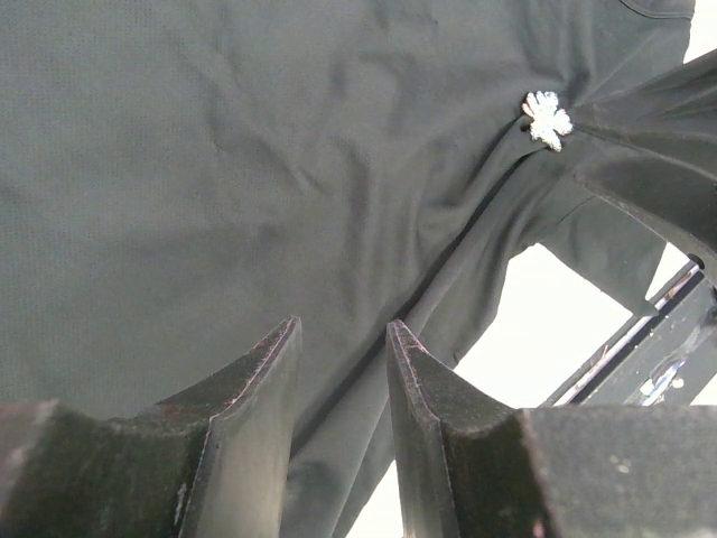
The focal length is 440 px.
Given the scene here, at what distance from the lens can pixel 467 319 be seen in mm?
294

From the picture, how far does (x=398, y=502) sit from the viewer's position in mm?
301

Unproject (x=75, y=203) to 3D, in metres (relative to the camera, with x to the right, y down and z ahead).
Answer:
(-0.120, -0.030, 0.182)

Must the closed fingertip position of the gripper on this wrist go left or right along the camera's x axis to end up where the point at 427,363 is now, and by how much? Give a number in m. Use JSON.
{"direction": "right", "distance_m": 0.022}

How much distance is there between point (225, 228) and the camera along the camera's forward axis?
8.31 inches

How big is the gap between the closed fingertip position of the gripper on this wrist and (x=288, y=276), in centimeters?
8.9

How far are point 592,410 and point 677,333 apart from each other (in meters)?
0.48

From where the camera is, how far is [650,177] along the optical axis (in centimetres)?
22.1

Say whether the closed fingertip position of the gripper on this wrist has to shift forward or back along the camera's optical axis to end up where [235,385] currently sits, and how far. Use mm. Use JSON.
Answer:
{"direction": "back", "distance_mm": 58}

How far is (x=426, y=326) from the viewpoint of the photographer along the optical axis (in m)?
0.28

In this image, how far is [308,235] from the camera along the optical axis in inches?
9.10

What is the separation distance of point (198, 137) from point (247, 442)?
0.16 meters

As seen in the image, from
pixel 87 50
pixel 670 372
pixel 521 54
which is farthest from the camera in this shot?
pixel 670 372

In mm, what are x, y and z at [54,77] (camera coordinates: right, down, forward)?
(-121, -77, 170)

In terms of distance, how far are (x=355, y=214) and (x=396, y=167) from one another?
0.118 feet

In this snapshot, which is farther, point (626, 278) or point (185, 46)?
point (626, 278)

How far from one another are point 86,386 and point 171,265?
0.217ft

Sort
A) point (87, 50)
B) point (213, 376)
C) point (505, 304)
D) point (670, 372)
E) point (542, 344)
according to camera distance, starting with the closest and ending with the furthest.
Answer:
point (213, 376) < point (87, 50) < point (505, 304) < point (542, 344) < point (670, 372)

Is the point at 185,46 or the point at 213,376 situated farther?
the point at 185,46

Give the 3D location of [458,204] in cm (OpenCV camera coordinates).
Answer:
(6.0, -4.3, 27.2)

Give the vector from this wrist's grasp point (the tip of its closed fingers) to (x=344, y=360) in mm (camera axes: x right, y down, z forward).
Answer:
(-4, 32, 108)

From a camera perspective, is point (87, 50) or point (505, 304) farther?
point (505, 304)

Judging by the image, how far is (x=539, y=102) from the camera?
0.930 feet

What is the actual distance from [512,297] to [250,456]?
0.26 m

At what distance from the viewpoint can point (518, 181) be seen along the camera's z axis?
0.950 feet

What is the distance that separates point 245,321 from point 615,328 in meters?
0.32

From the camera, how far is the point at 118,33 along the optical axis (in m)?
0.18
